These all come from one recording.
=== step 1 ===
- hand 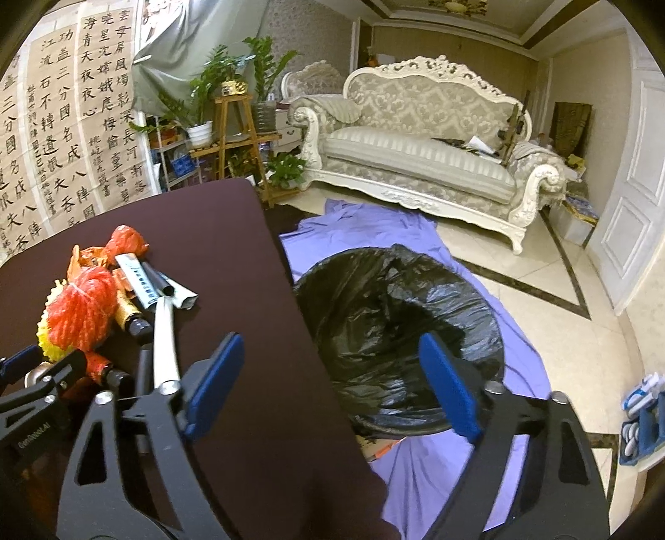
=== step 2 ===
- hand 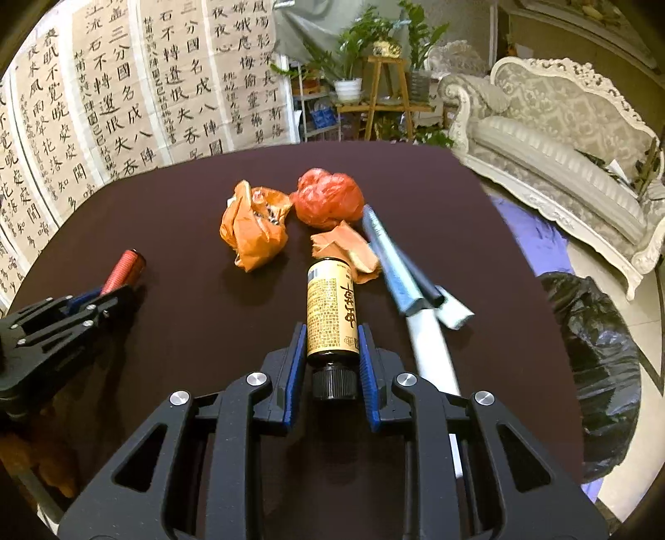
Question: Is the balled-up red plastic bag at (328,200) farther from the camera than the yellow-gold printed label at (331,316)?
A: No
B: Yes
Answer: B

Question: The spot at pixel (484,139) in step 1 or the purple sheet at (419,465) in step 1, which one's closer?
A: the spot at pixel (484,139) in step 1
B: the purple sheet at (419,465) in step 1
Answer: B

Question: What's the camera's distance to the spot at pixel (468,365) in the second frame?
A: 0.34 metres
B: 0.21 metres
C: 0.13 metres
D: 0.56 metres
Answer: C

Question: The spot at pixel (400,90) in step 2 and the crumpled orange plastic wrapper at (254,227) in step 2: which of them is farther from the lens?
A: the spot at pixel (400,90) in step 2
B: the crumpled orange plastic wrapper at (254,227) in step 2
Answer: A

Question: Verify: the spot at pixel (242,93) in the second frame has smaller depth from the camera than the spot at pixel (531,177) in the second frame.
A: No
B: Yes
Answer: B

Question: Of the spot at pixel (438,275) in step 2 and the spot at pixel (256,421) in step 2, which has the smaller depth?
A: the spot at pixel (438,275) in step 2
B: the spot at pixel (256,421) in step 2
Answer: B

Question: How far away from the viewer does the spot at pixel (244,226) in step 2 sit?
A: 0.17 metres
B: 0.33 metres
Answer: A

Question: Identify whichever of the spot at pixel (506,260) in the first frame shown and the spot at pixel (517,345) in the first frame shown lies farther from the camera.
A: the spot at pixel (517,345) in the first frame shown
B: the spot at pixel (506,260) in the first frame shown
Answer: B

